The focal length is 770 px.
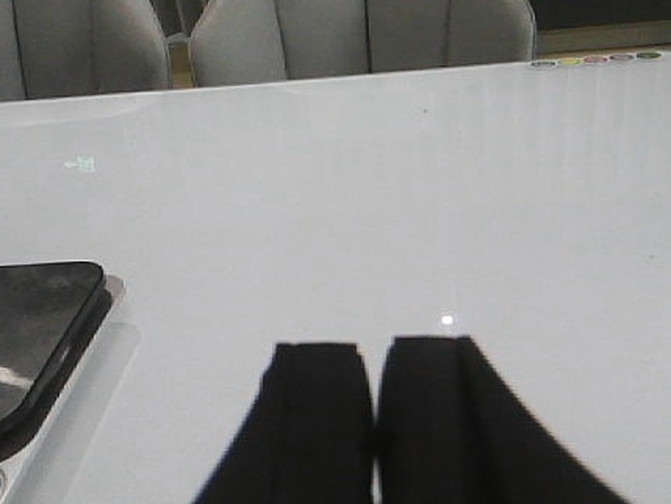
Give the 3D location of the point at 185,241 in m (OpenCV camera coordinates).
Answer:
(-0.110, -0.008, 0.568)

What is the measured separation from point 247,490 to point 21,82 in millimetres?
1271

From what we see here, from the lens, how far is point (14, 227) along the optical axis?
61.9cm

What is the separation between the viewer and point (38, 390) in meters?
0.372

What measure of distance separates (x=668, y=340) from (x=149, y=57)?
85.6 centimetres

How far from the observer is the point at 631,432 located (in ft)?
1.186

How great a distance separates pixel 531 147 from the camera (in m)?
0.654

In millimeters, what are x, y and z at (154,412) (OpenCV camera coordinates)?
(-92, 81, 406)

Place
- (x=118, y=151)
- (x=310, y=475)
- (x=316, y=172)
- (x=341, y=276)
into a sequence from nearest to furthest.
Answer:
(x=310, y=475)
(x=341, y=276)
(x=316, y=172)
(x=118, y=151)

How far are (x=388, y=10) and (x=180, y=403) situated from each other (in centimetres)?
86.6

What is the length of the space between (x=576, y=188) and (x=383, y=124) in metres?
0.220

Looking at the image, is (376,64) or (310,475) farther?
(376,64)

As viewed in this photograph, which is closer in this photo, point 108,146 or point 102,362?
point 102,362

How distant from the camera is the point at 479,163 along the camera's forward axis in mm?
639

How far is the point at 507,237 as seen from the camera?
20.73 inches

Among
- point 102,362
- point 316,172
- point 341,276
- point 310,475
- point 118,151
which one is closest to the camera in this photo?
point 310,475

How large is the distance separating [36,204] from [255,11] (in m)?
0.575

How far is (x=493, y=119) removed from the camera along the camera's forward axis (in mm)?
721

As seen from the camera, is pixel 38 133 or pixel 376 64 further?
pixel 376 64

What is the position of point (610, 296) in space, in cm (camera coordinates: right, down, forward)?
(16.2, 2.6, 45.5)

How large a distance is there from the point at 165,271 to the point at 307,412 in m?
0.448

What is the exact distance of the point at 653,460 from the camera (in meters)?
0.346

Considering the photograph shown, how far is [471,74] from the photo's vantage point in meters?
0.843
